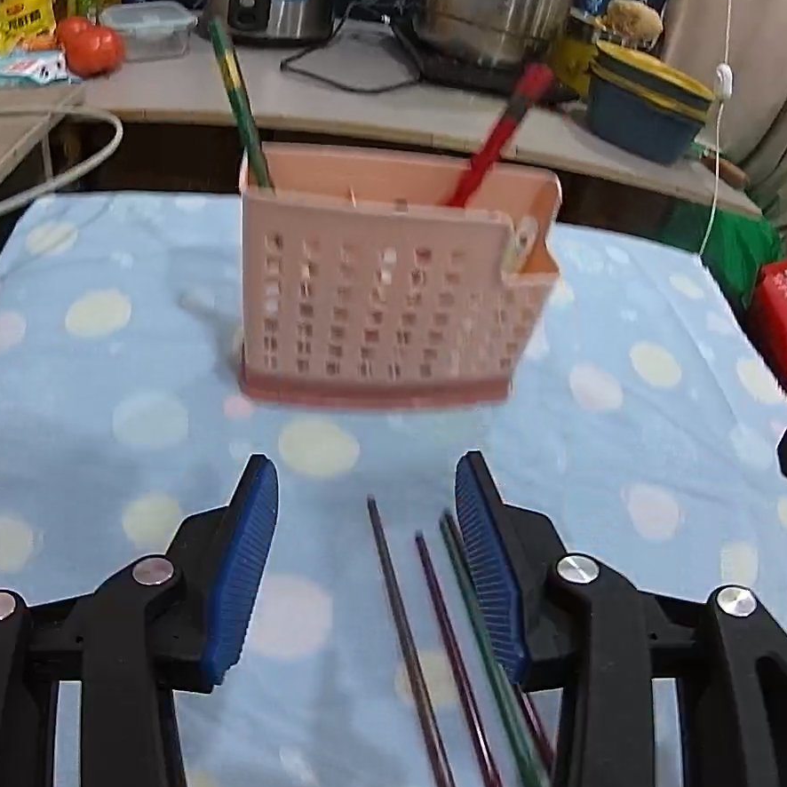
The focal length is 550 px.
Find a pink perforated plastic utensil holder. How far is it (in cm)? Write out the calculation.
Location: (389, 289)
Opposite edges: (241, 273), (555, 285)
Apparent size = √((555 - 241)² + (285 - 273)²) = 314 px
Physical size ≈ 17.8 cm
Depth = focal length × physical size / apparent size = 550 × 17.8 / 314 = 31.2 cm
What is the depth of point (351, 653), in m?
0.231
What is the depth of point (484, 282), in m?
0.295
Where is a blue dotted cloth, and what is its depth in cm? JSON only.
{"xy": [79, 387], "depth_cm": 32.5}
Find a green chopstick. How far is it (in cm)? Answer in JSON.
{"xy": [235, 101], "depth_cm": 26.7}
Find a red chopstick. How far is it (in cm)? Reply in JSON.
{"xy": [497, 138], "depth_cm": 29.7}
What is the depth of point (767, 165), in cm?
110.0
